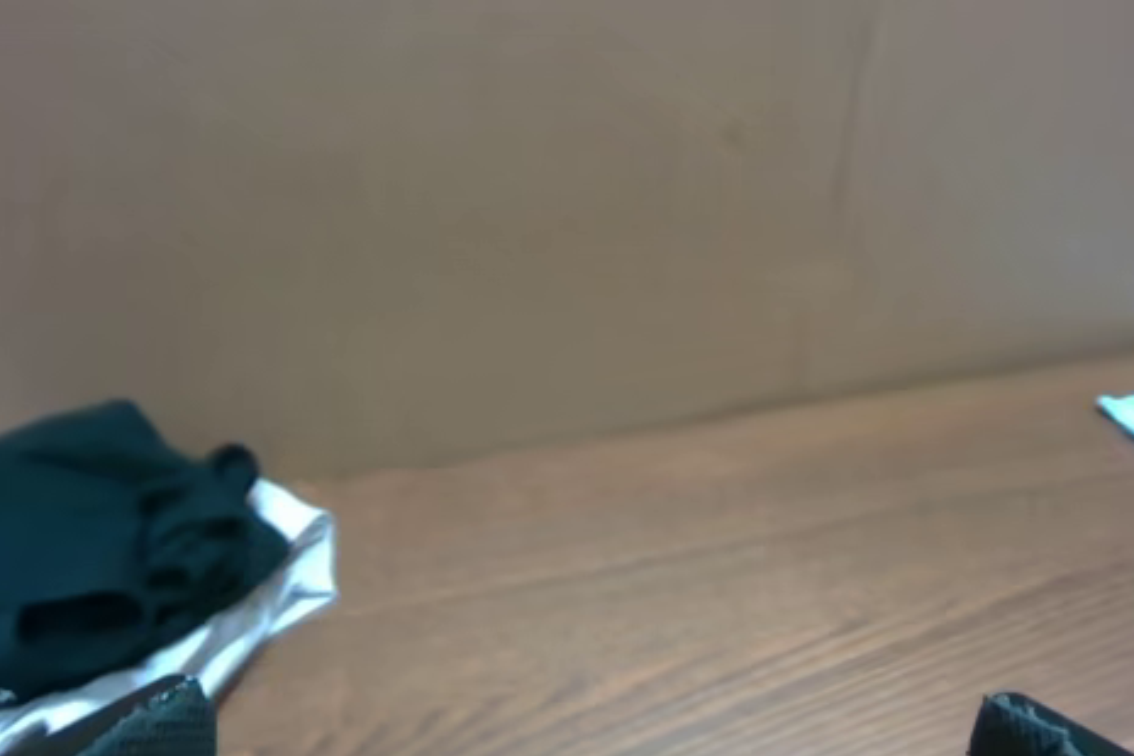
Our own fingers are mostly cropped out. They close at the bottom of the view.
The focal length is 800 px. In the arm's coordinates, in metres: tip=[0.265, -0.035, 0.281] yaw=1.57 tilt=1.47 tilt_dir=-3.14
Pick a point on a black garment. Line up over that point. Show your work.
Black garment: pixel (28, 557)
Where the gripper would land: below the picture
Offset right in the picture ≈ -0.258 m
Offset up in the picture ≈ 0.209 m
Picture right, in the arm's axes = (cos(yaw), sin(yaw)) = (cos(1.57), sin(1.57)) = (0.001, 1.000)
Picture up, in the arm's axes = (-sin(yaw), cos(yaw)) = (-1.000, 0.001)
Move = offset right × picture right + offset up × picture up = -0.258 × (0.001, 1.000) + 0.209 × (-1.000, 0.001) = (-0.209, -0.258) m
Target = tip + move = (0.265, -0.035) + (-0.209, -0.258) = (0.056, -0.293) m
Distance to move = √((-0.209)² + (-0.258)²) = 0.332 m
Lined up before the move (within 0.02 m)? 0.332 ≥ 0.02, so no
